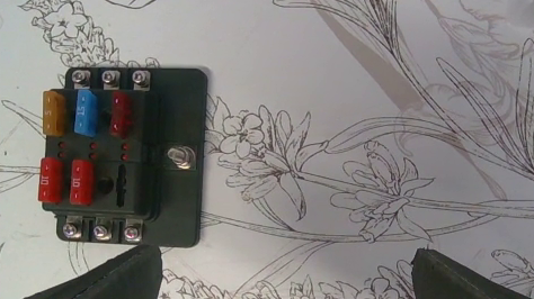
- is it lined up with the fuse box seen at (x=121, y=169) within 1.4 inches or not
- no
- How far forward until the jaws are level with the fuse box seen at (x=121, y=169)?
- Approximately 2.2 inches.
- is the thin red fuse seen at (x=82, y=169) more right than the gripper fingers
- no
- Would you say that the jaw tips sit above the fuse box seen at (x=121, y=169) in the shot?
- No.
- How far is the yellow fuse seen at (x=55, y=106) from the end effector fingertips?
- 4.8 inches from the fingertips.
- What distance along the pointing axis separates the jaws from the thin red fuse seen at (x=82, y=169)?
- Approx. 2.0 inches.
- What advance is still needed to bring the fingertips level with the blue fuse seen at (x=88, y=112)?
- Still 2.8 inches.
